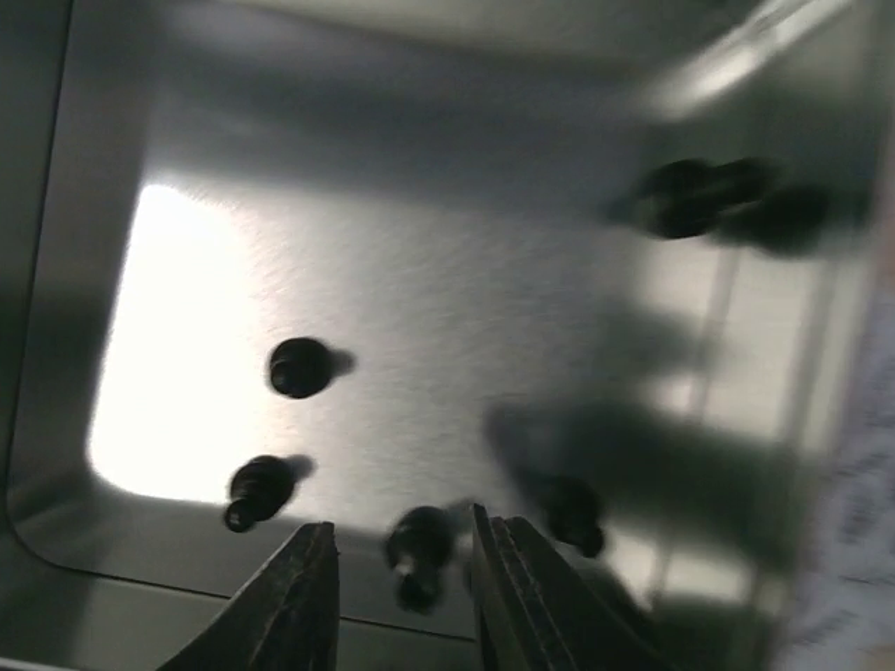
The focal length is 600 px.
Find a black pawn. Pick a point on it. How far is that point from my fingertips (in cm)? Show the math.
Where the fingertips would meet: at (418, 554), depth ~ 9.5 cm
Black pawn: at (262, 481), depth ~ 15.9 cm
Forward = object depth - fingertip depth = 15.9 - 9.5 = 6.4 cm
Right of the fingertips ~ -4.0 cm
Down from the fingertips ~ 0.3 cm
Straight-line distance = sqrt(forward**2 + right**2 + down**2) = sqrt(6.4**2 + (-4.0)**2 + 0.3**2) = 7.6 cm
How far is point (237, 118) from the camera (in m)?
0.15
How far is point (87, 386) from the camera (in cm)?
15.9
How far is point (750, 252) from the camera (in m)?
0.15
